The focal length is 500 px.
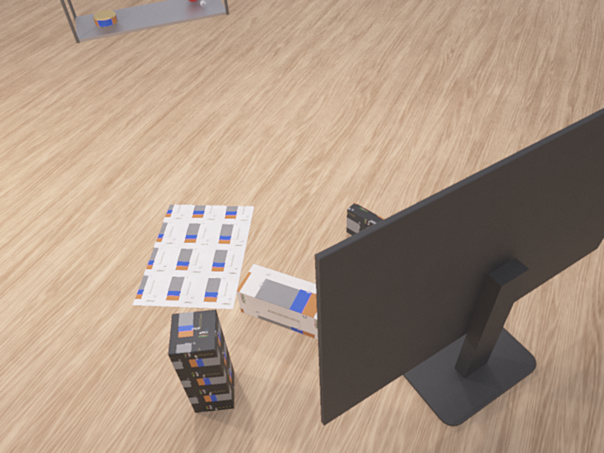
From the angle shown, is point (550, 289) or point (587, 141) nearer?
point (587, 141)

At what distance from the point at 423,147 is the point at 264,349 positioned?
0.717 metres

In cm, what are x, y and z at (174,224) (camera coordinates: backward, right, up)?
(-119.6, -30.1, 0.4)

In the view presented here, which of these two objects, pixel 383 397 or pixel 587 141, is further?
pixel 383 397

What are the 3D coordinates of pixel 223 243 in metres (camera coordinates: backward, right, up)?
(-1.148, -0.179, -0.039)

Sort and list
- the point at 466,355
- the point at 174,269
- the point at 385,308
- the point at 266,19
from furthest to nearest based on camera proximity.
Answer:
the point at 266,19 > the point at 174,269 > the point at 466,355 > the point at 385,308

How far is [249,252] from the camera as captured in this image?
1126 millimetres

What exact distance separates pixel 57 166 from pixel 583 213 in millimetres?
1255

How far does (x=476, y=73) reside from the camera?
160.2cm

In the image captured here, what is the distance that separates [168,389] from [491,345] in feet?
1.873

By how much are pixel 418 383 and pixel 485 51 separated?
1.252 metres

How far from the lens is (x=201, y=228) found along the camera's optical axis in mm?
1184

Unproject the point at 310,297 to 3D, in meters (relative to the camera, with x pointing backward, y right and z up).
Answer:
(-0.948, 0.016, -0.132)

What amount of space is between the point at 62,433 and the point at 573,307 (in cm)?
97.1

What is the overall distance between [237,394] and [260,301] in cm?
17.1

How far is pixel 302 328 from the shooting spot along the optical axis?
0.959 meters

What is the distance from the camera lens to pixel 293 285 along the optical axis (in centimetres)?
96.8

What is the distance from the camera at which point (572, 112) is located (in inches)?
56.51

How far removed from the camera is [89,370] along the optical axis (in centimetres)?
94.3

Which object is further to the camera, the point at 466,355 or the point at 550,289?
the point at 550,289

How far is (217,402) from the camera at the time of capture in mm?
854

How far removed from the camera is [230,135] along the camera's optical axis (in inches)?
56.35

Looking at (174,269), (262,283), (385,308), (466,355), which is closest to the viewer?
(385,308)
